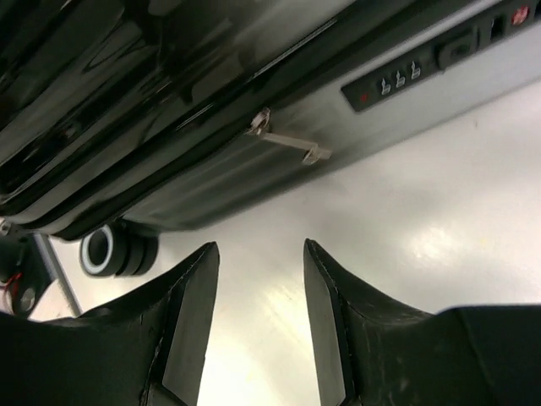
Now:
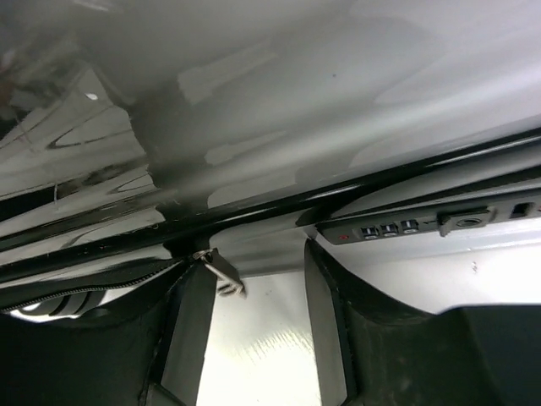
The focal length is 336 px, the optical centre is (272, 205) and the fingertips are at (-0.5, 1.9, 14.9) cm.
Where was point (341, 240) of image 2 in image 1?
[362, 103]
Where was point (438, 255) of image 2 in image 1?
[449, 122]
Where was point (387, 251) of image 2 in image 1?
[407, 117]
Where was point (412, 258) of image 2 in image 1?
[429, 126]
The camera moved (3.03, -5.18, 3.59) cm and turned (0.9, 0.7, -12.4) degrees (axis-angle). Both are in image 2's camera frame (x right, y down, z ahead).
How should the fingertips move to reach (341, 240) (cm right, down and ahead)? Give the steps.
Match in image 1: (362, 103)
Lens distortion: small
Corrected for the turn = (362, 103) rotated by (-0.9, -0.7, 12.4) degrees = (376, 130)
Shift in y = 130 - 240 = -110 px
Pixels from centre = 130 - 205 = -75 px
Depth = (focal length · move down - pixels from centre · move ahead) / shift = (336 · (-5.18) - (-75) · 3.59) / (-110) = (-1740.48 - (-269.25)) / (-110) = -1471.23 / (-110) = 13.4 cm
Right of the camera = (x - centre x) · depth / focal length = (341 - 272) · 13.4 / 336 = 2.8 cm
Down from the camera = (y - centre y) · depth / focal length = (240 - 205) · 13.4 / 336 = 1.4 cm
Offset = (right, down, depth) - fingertips = (2.8, 1.4, 13.4) - (-0.5, 1.9, 14.9) = (3.3, -0.5, -1.5) cm
Would the fingertips close on that exact spot? maybe
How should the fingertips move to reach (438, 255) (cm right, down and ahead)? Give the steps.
Match in image 1: (449, 122)
Lens distortion: small
Corrected for the turn = (449, 122) rotated by (-0.9, -0.7, 12.4) degrees = (456, 167)
Shift in y = 167 - 255 = -88 px
Pixels from centre = 167 - 205 = -38 px
Depth = (focal length · move down - pixels from centre · move ahead) / shift = (336 · (-5.18) - (-38) · 3.59) / (-88) = (-1740.48 - (-136.42)) / (-88) = -1604.06 / (-88) = 18.2 cm
Right of the camera = (x - centre x) · depth / focal length = (438 - 272) · 18.2 / 336 = 9.0 cm
Down from the camera = (y - centre y) · depth / focal length = (255 - 205) · 18.2 / 336 = 2.7 cm
Offset = (right, down, depth) - fingertips = (9.0, 2.7, 18.2) - (-0.5, 1.9, 14.9) = (9.5, 0.8, 3.3) cm
Would the fingertips close on that exact spot? no
